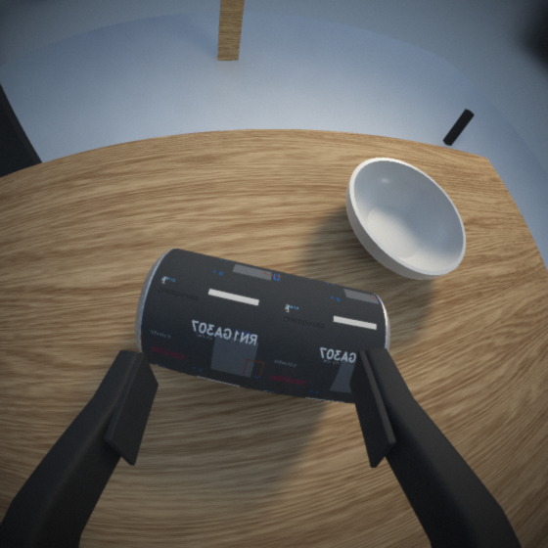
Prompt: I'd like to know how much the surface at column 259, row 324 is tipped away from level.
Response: 9°

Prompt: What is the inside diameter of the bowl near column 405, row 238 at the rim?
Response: 110 mm

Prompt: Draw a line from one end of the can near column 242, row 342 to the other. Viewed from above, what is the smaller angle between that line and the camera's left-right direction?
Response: 10°

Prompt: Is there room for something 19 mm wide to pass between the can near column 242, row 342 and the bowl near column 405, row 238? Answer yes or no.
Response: yes

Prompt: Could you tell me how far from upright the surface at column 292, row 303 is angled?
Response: 78°

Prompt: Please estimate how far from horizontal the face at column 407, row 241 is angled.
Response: 0°

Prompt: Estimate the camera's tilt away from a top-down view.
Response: 25°

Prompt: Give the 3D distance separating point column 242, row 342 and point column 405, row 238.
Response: 185 mm

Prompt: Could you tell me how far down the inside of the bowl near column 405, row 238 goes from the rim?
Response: 33 mm

